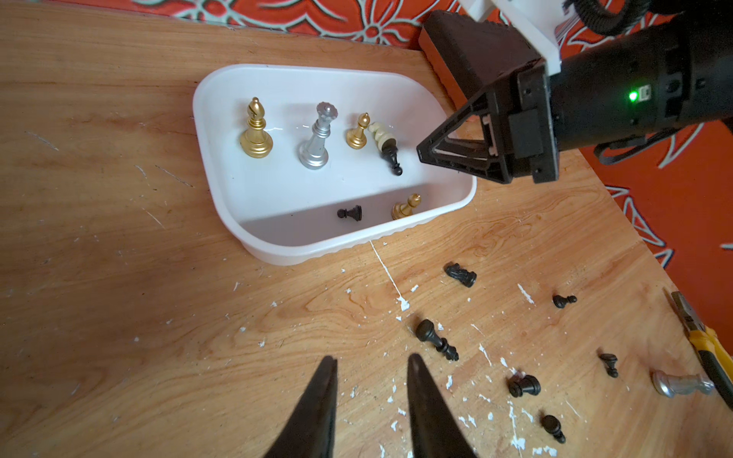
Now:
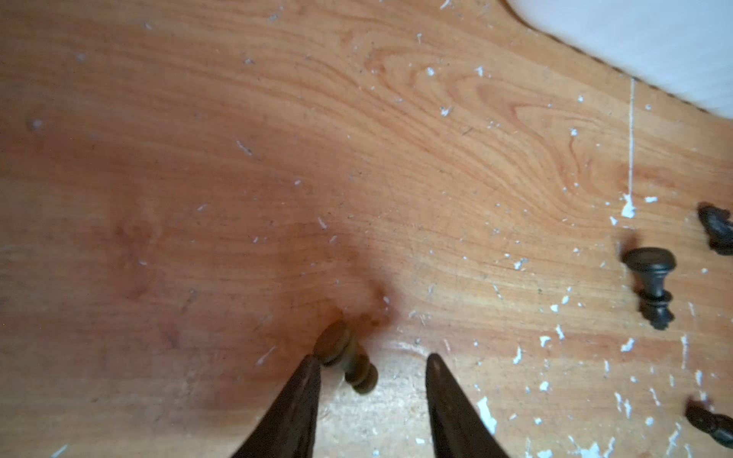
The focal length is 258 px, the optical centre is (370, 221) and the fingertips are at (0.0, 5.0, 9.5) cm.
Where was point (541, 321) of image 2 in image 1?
[386, 416]
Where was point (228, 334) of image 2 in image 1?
out of view
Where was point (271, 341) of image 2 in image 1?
out of view
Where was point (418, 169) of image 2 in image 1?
[260, 390]
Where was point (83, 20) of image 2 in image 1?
out of view
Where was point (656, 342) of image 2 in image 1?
[466, 364]
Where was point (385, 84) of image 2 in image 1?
[216, 358]
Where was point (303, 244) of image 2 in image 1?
out of view
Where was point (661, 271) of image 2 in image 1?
[430, 334]
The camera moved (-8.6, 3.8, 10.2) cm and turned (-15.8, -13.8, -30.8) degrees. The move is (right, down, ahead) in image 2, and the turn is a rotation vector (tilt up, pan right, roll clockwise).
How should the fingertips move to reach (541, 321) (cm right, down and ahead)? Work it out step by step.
Match in image 1: (386, 416)
Lens distortion: small
Corrected for the turn = (386, 416) rotated by (15.8, 13.8, 30.8) degrees = (369, 323)
Parallax in x = 369 - 541 = -172 px
Pixels from centre = 369 - 370 = -1 px
Depth = (focal length × move right - pixels from centre × move ahead) / parallax = (258 × (-8.6) - (-1) × 10.2) / (-172) = (-2218.8 - (-10.2)) / (-172) = -2208.6 / (-172) = 12.8 cm
Right of the camera ≈ 8.5 cm
Down from the camera ≈ 4.7 cm
From the fingertips = (right, down, depth) - fingertips = (8.5, 4.7, 12.8) - (0.0, 5.0, 9.5) = (8.5, -0.3, 3.3) cm
Between the fingers? no
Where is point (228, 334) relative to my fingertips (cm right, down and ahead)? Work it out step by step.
Match in image 1: out of view, so can't triangulate
Estimated depth ≈ 9.5 cm
Right of the camera ≈ -5.2 cm
Down from the camera ≈ 3.9 cm
From the fingertips = (right, down, depth) - fingertips = (-5.2, 3.9, 9.5) - (0.0, 5.0, 9.5) = (-5.2, -1.1, 0.0) cm
Between the fingers? no
